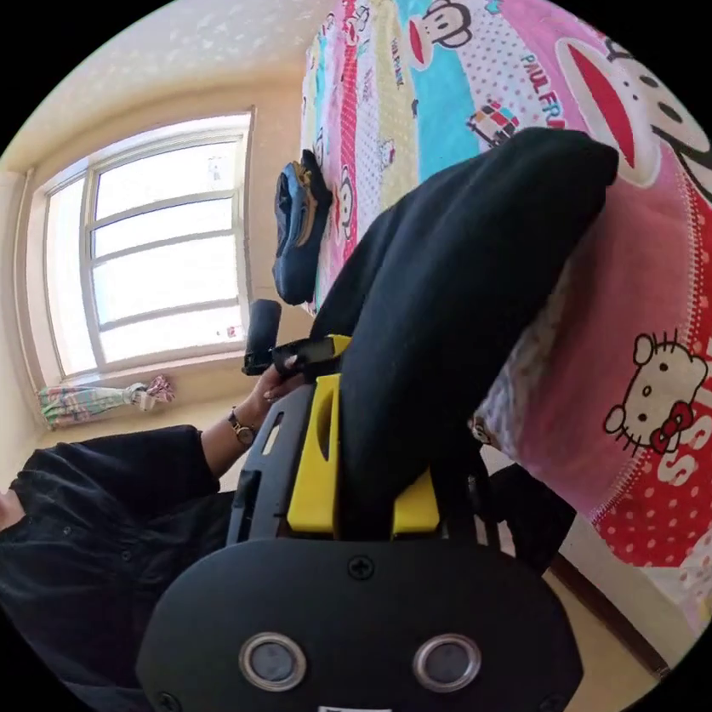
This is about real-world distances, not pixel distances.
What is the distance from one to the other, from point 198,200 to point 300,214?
1371 mm

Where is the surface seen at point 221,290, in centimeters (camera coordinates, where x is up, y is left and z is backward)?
(53.5, 105.3, -168.6)

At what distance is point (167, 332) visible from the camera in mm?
1575

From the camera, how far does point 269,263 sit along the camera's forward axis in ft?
5.15

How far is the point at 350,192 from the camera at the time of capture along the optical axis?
54.3cm

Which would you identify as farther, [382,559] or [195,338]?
[195,338]

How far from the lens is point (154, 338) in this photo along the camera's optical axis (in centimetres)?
153.8

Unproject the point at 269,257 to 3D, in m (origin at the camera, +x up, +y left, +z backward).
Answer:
(0.700, 0.605, -1.551)

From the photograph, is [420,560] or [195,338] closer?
[420,560]

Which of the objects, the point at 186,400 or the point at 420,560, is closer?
the point at 420,560

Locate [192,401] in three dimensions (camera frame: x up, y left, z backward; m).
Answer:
(-0.327, 1.312, -1.627)

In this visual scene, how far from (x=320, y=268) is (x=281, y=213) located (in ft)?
0.85

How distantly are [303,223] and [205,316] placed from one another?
1.38 meters

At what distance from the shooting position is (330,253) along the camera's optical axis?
0.74 m

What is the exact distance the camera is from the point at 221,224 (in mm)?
1522

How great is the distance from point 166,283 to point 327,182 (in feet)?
5.14

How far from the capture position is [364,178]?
18.20 inches

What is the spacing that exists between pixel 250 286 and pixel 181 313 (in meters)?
0.64

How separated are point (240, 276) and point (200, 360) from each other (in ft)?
2.33

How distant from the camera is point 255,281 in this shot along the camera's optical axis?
1.57m

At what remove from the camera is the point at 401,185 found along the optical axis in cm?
35.1
